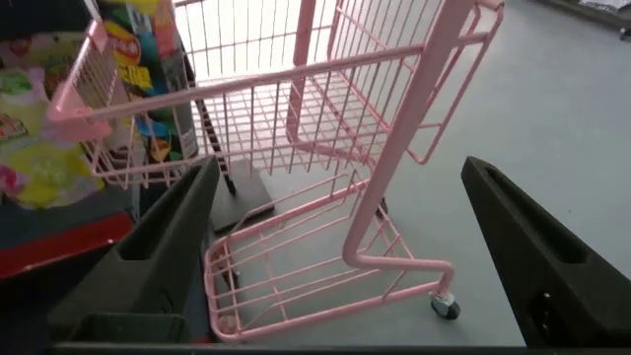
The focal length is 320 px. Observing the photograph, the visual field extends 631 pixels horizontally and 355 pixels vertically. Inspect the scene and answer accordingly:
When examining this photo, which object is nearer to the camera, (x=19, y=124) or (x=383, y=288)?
(x=19, y=124)

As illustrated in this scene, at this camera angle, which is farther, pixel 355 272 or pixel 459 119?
pixel 459 119

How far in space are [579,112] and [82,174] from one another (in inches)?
74.05

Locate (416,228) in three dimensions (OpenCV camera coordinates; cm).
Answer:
(34.5, 16.4, 109.2)

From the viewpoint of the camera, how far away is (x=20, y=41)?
0.53m

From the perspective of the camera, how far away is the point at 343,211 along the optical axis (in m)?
1.13

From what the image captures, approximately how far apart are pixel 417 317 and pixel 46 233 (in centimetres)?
86.1

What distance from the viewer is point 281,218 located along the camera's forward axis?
1066 millimetres

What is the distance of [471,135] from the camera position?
1.40 metres

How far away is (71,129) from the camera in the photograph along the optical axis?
0.31 metres

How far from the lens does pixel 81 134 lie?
12.46 inches

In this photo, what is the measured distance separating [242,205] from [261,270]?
0.26m

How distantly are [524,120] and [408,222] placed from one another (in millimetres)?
829

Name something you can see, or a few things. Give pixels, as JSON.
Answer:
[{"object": "cart", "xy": [395, 128]}]

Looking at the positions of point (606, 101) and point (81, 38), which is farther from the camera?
point (606, 101)

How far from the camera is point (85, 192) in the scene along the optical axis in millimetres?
532

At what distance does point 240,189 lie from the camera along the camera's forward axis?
3.954 feet

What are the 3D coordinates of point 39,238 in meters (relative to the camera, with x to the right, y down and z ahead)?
(-0.407, 0.087, 0.488)
